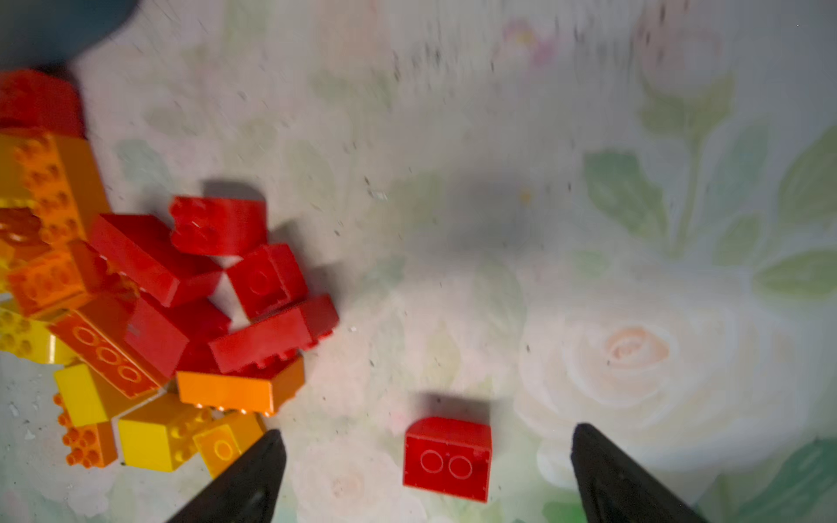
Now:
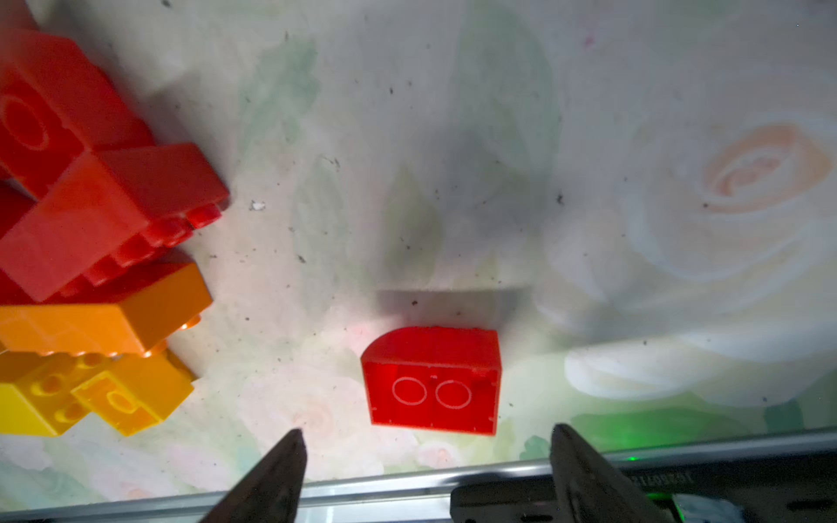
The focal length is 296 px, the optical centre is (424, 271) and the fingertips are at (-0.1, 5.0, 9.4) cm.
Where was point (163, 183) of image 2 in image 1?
[317, 318]
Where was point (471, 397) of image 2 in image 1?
[472, 471]
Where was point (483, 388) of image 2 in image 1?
[480, 466]
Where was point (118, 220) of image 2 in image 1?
[295, 337]
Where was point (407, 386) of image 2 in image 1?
[430, 458]
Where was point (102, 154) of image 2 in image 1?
[300, 305]
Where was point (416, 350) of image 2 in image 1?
[439, 431]
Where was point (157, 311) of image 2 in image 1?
[282, 387]
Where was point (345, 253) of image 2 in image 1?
[400, 363]
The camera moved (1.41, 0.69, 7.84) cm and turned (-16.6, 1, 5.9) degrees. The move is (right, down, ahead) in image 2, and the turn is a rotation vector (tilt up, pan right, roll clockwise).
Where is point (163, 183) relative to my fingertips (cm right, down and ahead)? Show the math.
In image 1: (317, 318)
Lens distortion: small
Without the rotation = (317, 318) rotated by (16.6, -1, -5.9) degrees = (313, 243)
Shift in x = 313 − 163 = 150 px
Pixels from centre = 313 − 424 = -111 px
Depth = (focal length × move right − pixels from centre × move ahead) / shift = (296 × 1.41 − (-111) × 7.84) / 150 = (417.36 − (-870.24)) / 150 = 1287.6 / 150 = 8.6 cm
Right of the camera ≈ -7.7 cm
Down from the camera ≈ -2.4 cm
From the fingertips = (right, down, depth) − fingertips = (-7.7, -2.4, 8.6) − (-0.1, 5.0, 9.4) = (-7.6, -7.4, -0.8) cm
Between the fingers? no
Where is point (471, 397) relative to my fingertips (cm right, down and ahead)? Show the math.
In image 1: (472, 471)
Lens distortion: small, but non-square pixels can throw off triangulation
Depth by eye ≈ 10.4 cm
Right of the camera ≈ 1.6 cm
Down from the camera ≈ 4.1 cm
From the fingertips = (right, down, depth) − fingertips = (1.6, 4.1, 10.4) − (-0.1, 5.0, 9.4) = (1.7, -0.9, 1.0) cm
Between the fingers? maybe
